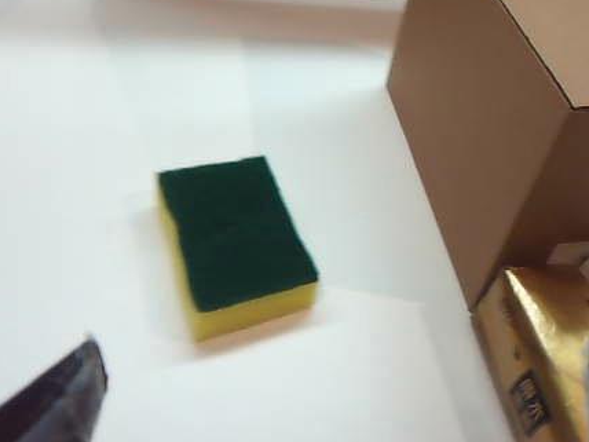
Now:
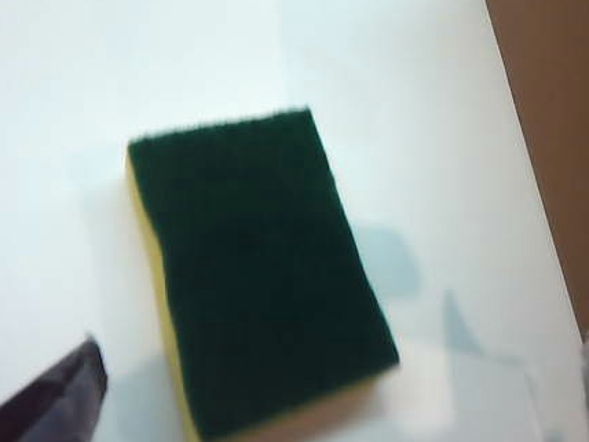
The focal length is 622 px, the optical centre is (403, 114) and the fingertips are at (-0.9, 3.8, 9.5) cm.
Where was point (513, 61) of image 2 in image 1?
[409, 130]
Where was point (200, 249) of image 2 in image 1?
[197, 222]
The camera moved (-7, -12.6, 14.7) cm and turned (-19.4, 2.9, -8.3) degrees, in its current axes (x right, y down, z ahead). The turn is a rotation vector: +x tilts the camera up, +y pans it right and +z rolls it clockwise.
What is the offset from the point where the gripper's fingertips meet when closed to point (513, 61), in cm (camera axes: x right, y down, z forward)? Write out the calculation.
Same point in image 1: (409, 130)
Lens distortion: small
Corrected for the turn = (409, 130) rotated by (19.4, -2.9, 8.3) degrees = (390, -88)
Shift in y = -88 - 61 = -149 px
Pixels from centre = -88 - 114 = -202 px
Depth = (focal length * move down - pixels from centre * move ahead) / shift = (622 * (-12.6) - (-202) * 14.7) / (-149) = (-7837.2 - (-2969.4)) / (-149) = -4867.8 / (-149) = 32.7 cm
Right of the camera = (x - centre x) * depth / focal length = (513 - 403) * 32.7 / 622 = 5.8 cm
Down from the camera = (y - centre y) * depth / focal length = (61 - 114) * 32.7 / 622 = -2.8 cm
From the fingertips = (right, down, depth) - fingertips = (5.8, -2.8, 32.7) - (-0.9, 3.8, 9.5) = (6.7, -6.6, 23.2) cm
Between the fingers? no
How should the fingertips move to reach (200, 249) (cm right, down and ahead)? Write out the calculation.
Same point in image 1: (197, 222)
Lens distortion: small
Corrected for the turn = (197, 222) rotated by (19.4, -2.9, 8.3) degrees = (161, -24)
Shift in y = -24 - 249 = -273 px
Pixels from centre = -24 - 114 = -138 px
Depth = (focal length * move down - pixels from centre * move ahead) / shift = (622 * (-12.6) - (-138) * 14.7) / (-273) = (-7837.2 - (-2028.6)) / (-273) = -5808.6 / (-273) = 21.3 cm
Right of the camera = (x - centre x) * depth / focal length = (200 - 403) * 21.3 / 622 = -7.0 cm
Down from the camera = (y - centre y) * depth / focal length = (249 - 114) * 21.3 / 622 = 4.6 cm
From the fingertips = (right, down, depth) - fingertips = (-7.0, 4.6, 21.3) - (-0.9, 3.8, 9.5) = (-6.1, 0.8, 11.8) cm
Between the fingers? no
